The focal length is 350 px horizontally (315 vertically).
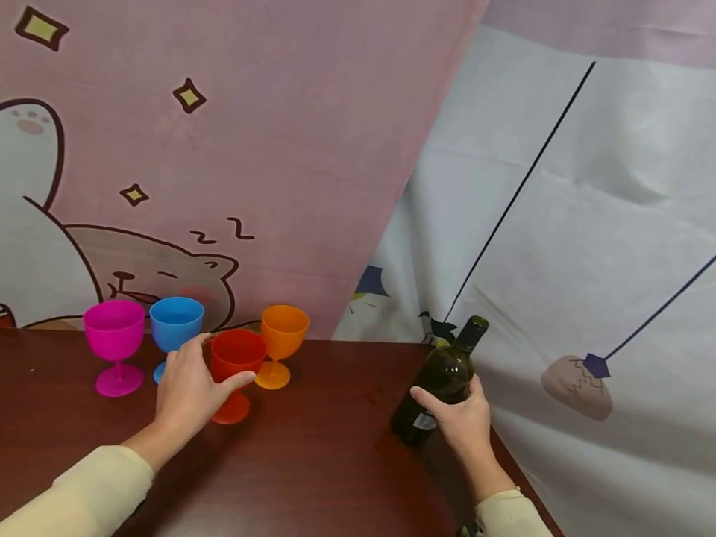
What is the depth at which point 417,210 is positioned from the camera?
686 millimetres

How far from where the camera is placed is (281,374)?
27.15 inches

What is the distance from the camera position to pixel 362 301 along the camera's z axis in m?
0.79

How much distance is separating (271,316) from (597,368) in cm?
48.7

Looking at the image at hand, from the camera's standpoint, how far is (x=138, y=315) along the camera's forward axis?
521 mm

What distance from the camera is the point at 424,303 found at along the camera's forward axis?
0.83 metres

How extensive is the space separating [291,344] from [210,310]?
0.20 meters

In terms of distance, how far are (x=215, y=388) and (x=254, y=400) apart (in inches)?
8.01

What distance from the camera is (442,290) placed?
2.592 ft

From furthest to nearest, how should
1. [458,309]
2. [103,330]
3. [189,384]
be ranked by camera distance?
1. [458,309]
2. [103,330]
3. [189,384]

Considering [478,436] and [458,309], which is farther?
[458,309]

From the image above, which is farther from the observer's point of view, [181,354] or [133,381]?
[133,381]

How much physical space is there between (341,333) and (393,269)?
22.0cm

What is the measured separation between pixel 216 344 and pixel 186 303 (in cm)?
11.8

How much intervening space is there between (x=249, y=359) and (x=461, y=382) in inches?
12.87

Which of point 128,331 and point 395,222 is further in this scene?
point 395,222

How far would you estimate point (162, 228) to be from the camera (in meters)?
0.55

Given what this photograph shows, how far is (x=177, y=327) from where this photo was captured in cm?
53.1

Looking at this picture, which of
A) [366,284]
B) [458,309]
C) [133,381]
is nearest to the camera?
[133,381]

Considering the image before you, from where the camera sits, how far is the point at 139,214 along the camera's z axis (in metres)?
0.53

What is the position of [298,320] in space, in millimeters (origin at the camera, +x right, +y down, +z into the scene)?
(-105, 103, 613)

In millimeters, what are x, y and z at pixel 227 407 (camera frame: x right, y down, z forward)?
(-229, 270, 592)

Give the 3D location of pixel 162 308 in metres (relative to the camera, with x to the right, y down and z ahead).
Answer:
(-0.321, 0.073, 0.544)
